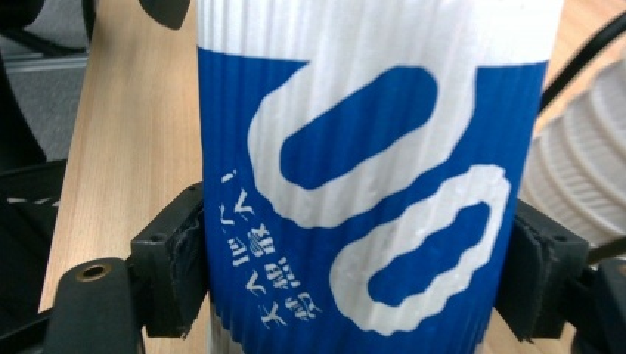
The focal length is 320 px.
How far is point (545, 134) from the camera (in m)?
0.15
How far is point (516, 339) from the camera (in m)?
0.17
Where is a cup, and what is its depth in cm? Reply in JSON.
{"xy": [369, 183], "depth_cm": 4.7}
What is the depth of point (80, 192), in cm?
20.0
